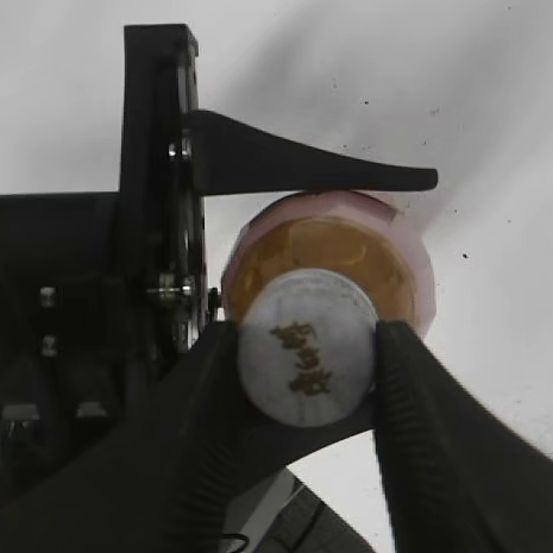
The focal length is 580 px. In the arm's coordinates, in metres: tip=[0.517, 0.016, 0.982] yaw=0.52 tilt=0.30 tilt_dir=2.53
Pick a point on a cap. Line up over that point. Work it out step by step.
Cap: at (309, 363)
Going straight down, the gripper lands at: (308, 368)
Error right in the image: about 0.002 m
Error up in the image: about 0.008 m
Image right, in the arm's axes = (cos(yaw), sin(yaw)) = (cos(0.52), sin(0.52)) = (0.868, 0.497)
Image up, in the arm's axes = (-sin(yaw), cos(yaw)) = (-0.497, 0.868)
Move = error right * image right + error up * image up = 0.002 * (0.868, 0.497) + 0.008 * (-0.497, 0.868) = (-0.002, 0.008) m
Goal = tip + move = (0.517, 0.016) + (-0.002, 0.008) = (0.515, 0.024) m
Distance to move = sqrt((-0.002)^2 + 0.008^2) = 0.008 m
Lined up before moving (within 0.02 m)? 0.008 < 0.02, so yes
